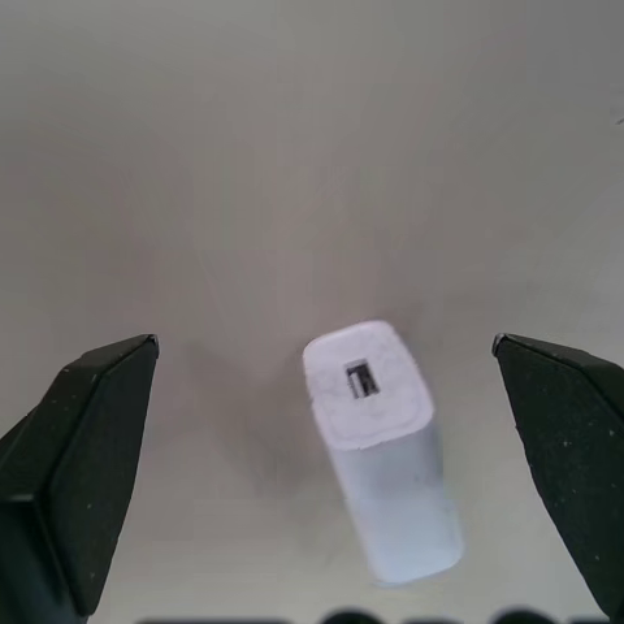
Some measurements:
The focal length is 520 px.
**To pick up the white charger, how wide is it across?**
2.1 centimeters

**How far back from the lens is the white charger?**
9.2 centimeters

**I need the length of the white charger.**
5.8 centimeters

